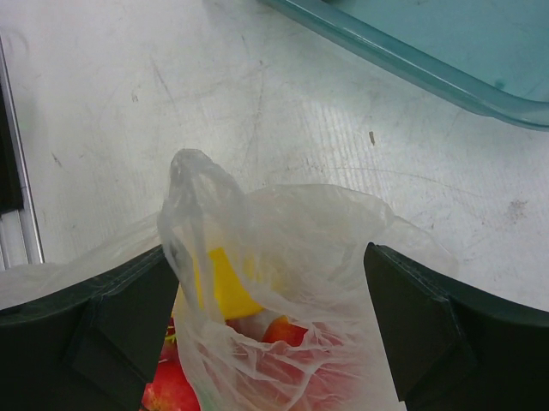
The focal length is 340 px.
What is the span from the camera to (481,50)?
27.9 centimetres

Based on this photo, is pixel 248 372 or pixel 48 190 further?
pixel 48 190

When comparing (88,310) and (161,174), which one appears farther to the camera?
(161,174)

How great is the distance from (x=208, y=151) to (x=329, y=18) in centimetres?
15.4

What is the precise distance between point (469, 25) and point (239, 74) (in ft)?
0.663

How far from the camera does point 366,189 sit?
292 mm

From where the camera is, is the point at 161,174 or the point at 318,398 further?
the point at 161,174

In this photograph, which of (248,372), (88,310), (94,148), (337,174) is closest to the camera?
(88,310)

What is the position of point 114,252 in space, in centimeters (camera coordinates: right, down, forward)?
(-15.6, 4.7, 33.1)

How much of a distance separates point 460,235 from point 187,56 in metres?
0.296

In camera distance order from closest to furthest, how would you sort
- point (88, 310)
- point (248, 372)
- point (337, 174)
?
point (88, 310) < point (248, 372) < point (337, 174)

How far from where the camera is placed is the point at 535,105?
19.8 cm

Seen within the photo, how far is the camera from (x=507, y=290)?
270mm

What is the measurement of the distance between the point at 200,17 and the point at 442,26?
221 mm

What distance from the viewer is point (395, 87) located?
0.291 m

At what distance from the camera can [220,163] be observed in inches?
12.41

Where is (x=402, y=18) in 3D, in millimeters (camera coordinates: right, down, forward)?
(113, -162, 291)

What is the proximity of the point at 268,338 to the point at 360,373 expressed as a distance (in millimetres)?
83

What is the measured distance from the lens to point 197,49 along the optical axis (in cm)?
32.4

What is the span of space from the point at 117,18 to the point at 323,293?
0.337m

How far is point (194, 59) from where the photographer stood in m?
0.324

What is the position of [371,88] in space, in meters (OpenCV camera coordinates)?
(0.086, -0.102, 0.294)

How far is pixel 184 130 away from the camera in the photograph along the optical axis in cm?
32.4
